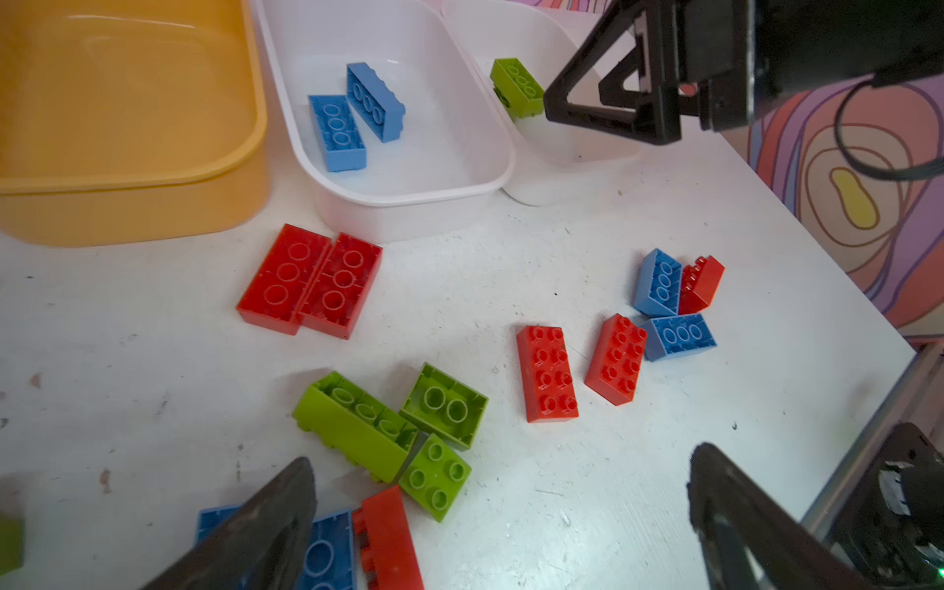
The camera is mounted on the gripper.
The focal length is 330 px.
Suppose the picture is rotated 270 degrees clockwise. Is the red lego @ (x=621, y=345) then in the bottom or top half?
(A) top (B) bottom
(A) top
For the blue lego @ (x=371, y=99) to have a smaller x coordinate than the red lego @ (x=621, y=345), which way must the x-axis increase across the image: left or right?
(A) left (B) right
(B) right
